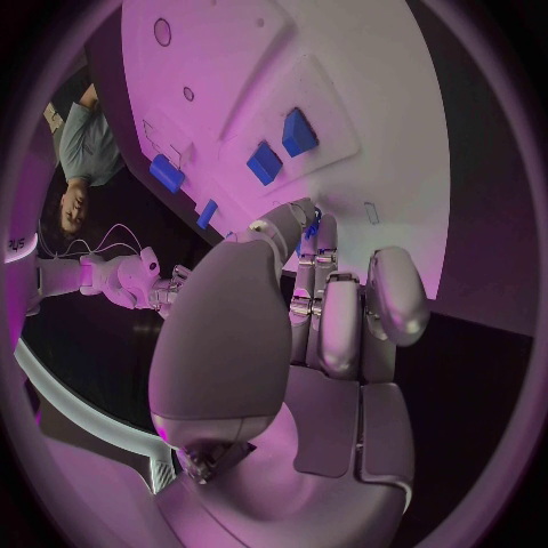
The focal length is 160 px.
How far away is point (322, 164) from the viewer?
93mm

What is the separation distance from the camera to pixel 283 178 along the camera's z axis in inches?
4.77

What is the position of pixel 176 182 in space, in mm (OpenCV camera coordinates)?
(-170, -127, 212)

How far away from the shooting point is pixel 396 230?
0.102 m

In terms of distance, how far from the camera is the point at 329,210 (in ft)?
0.435

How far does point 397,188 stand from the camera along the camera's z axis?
0.257 feet

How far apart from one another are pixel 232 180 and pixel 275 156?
9.0cm

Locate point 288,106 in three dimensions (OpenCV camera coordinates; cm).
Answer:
(0.7, -8.1, 7.1)

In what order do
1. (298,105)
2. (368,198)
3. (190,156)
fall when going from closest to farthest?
1. (298,105)
2. (368,198)
3. (190,156)

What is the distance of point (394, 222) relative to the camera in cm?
9.9

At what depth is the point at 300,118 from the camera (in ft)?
0.236

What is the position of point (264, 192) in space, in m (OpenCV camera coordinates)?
(-0.012, -0.070, 0.152)

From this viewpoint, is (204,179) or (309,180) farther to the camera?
(204,179)

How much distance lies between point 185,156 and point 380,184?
0.696ft

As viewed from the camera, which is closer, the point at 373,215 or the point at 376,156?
the point at 376,156

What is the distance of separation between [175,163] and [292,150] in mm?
183

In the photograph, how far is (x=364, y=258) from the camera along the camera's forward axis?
6.06 inches

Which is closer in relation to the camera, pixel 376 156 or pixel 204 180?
pixel 376 156

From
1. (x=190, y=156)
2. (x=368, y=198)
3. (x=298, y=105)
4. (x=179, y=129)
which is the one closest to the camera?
(x=298, y=105)

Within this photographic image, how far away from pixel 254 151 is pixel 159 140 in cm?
14.8

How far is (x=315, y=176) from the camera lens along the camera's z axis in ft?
0.366

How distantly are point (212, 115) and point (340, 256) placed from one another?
17.8 centimetres

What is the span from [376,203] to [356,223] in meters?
0.028
